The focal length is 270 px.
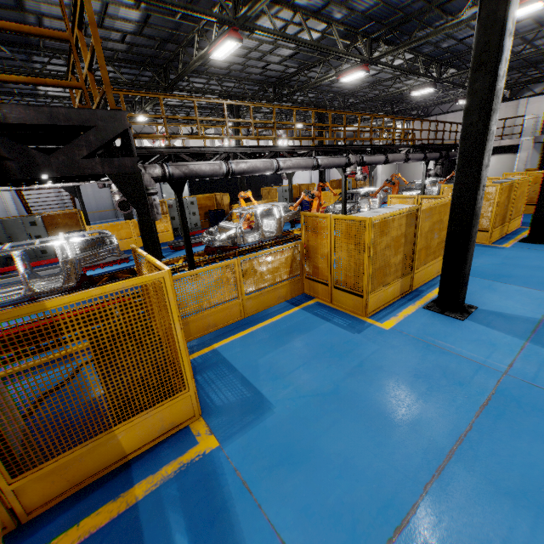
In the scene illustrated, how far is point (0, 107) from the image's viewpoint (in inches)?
121

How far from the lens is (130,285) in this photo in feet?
9.66

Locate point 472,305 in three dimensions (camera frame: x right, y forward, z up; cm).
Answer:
(455, 618, -76)

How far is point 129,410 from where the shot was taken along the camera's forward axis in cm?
328

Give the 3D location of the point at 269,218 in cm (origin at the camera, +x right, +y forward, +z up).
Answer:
(-15, 1396, 273)

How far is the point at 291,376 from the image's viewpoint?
4.57m

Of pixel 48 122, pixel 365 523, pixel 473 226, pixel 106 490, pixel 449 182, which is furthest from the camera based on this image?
pixel 449 182

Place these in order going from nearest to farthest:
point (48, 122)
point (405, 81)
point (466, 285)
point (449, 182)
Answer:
point (48, 122) < point (466, 285) < point (405, 81) < point (449, 182)

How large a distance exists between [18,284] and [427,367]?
1159 centimetres

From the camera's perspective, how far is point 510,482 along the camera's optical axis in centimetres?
284

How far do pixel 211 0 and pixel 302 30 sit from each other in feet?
14.7

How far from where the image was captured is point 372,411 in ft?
12.4

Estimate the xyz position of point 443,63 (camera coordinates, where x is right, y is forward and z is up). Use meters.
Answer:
(11.05, 17.55, 13.46)

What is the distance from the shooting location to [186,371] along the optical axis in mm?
3609

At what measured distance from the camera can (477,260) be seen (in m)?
9.00

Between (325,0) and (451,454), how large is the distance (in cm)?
1405

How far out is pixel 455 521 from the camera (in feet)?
8.43

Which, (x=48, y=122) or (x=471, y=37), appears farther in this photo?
(x=471, y=37)

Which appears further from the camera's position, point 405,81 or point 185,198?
point 405,81

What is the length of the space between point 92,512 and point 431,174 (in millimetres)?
21366

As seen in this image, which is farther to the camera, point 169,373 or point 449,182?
point 449,182

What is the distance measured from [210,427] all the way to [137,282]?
225 cm

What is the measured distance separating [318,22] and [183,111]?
56.1ft
